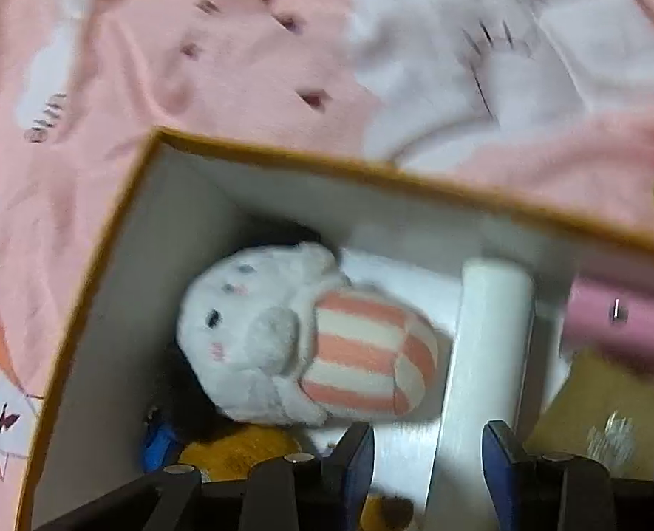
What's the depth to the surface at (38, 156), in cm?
About 40.0 centimeters.
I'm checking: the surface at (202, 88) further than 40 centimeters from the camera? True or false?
False.
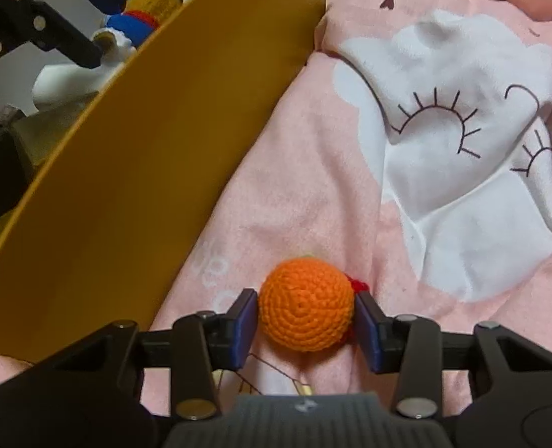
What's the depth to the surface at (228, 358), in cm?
About 10.3 centimeters.
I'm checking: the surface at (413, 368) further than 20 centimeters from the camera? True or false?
False.
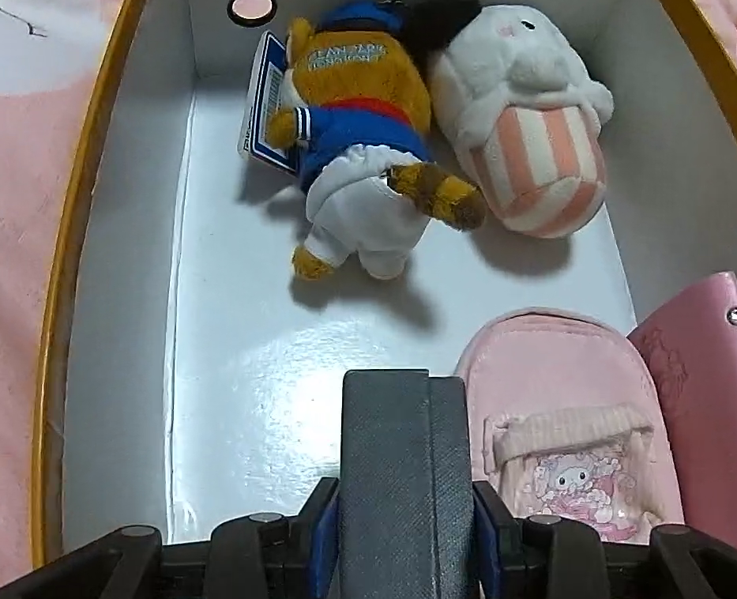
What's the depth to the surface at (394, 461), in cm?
About 13.5 centimeters.
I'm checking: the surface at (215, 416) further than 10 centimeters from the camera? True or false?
True.
